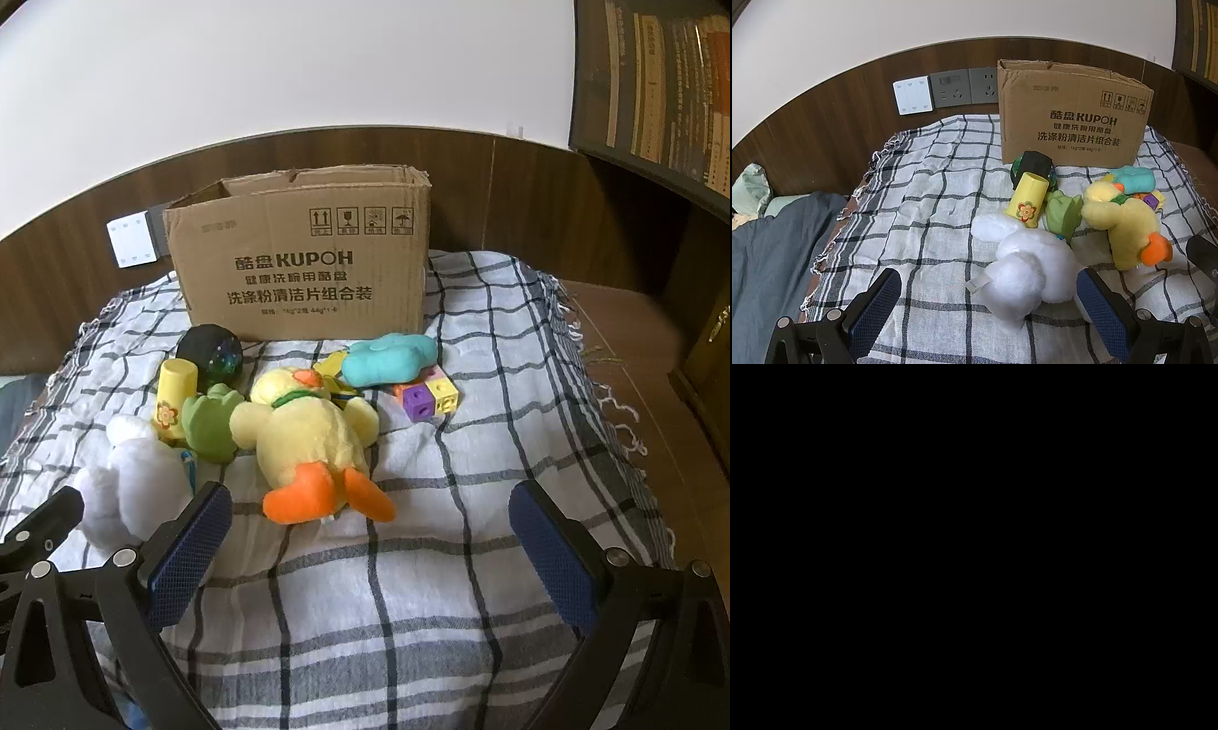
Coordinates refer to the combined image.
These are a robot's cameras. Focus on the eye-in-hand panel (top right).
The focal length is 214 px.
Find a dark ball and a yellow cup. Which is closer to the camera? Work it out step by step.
Dark ball: pixel (1034, 163), depth ~ 24.8 cm
Yellow cup: pixel (1027, 200), depth ~ 22.3 cm
Comparison: 22.3 < 24.8
Closer: yellow cup
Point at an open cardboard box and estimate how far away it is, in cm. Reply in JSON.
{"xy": [1070, 116], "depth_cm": 25.7}
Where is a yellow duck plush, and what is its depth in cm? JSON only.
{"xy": [1122, 224], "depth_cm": 18.1}
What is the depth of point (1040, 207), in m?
0.254
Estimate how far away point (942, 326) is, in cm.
17.3
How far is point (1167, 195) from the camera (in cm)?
26.2
